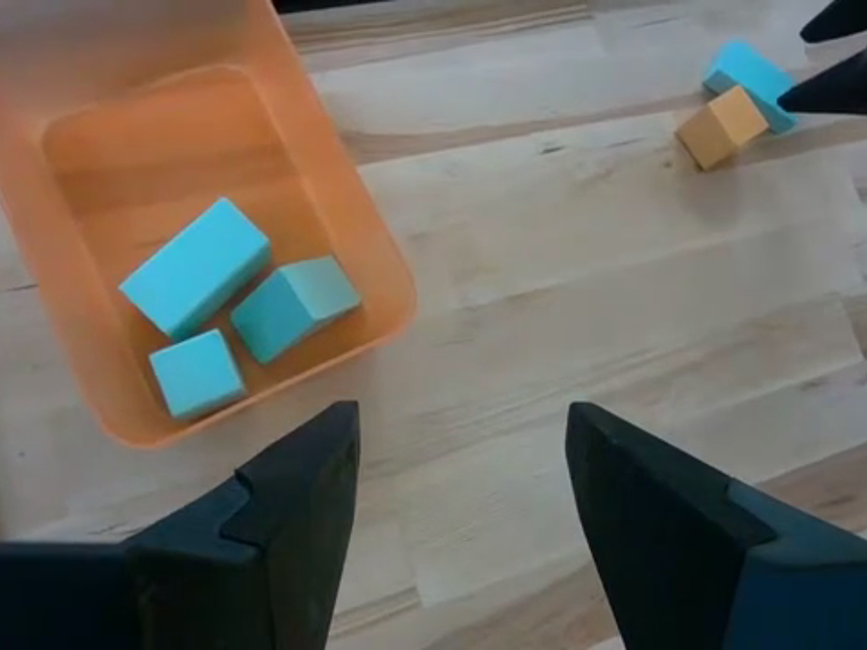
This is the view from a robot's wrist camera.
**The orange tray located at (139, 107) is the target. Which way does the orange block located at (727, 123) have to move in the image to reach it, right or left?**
left

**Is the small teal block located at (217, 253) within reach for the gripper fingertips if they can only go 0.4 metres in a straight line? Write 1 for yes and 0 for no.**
1

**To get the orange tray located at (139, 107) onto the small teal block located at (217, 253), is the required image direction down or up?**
down

